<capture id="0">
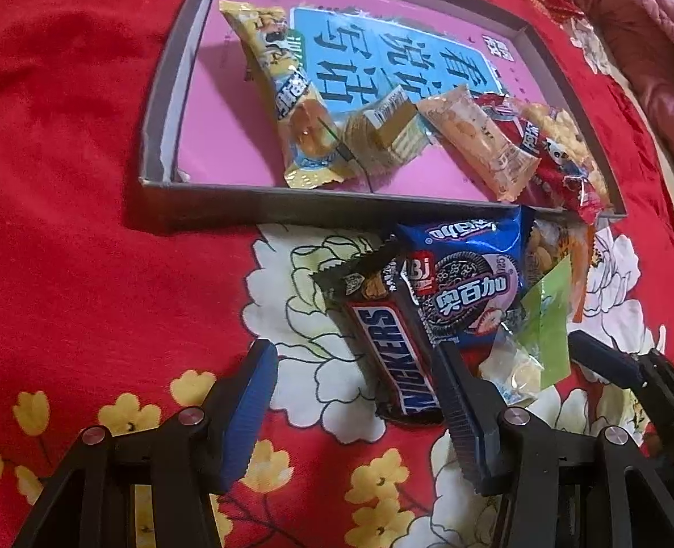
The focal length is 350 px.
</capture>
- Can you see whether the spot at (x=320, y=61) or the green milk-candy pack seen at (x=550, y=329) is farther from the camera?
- the spot at (x=320, y=61)
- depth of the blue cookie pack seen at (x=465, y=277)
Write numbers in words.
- six inches
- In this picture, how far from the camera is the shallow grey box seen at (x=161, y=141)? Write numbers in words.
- five inches
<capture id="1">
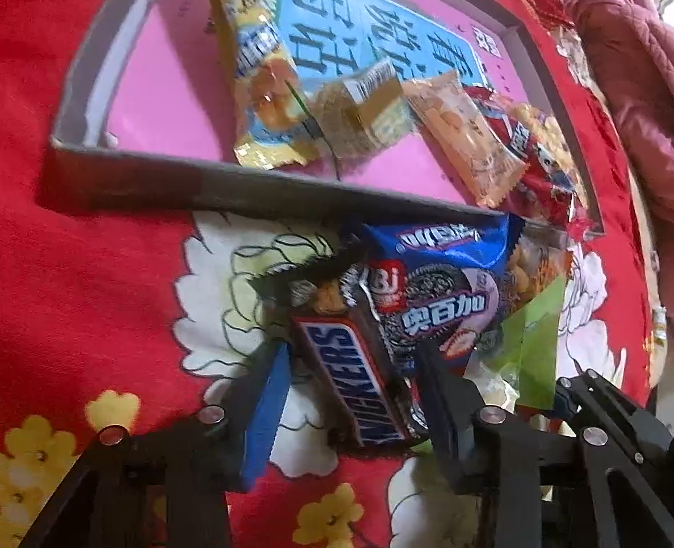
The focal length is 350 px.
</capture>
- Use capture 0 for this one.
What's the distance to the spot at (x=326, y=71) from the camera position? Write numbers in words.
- seven inches
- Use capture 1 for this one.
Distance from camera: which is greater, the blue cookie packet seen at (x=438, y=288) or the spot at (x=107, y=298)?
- the blue cookie packet seen at (x=438, y=288)
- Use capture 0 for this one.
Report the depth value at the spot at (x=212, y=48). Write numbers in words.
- six inches
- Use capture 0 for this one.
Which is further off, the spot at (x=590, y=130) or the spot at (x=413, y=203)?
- the spot at (x=590, y=130)
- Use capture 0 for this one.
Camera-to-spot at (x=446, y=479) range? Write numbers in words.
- five inches
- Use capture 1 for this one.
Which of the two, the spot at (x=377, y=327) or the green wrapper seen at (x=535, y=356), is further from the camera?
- the green wrapper seen at (x=535, y=356)
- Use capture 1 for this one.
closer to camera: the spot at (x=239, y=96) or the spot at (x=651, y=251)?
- the spot at (x=239, y=96)
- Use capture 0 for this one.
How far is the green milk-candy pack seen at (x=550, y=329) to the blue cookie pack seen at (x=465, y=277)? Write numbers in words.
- two inches
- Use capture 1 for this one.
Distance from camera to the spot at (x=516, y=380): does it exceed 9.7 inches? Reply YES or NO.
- NO
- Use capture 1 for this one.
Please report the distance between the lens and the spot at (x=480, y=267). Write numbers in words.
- five inches
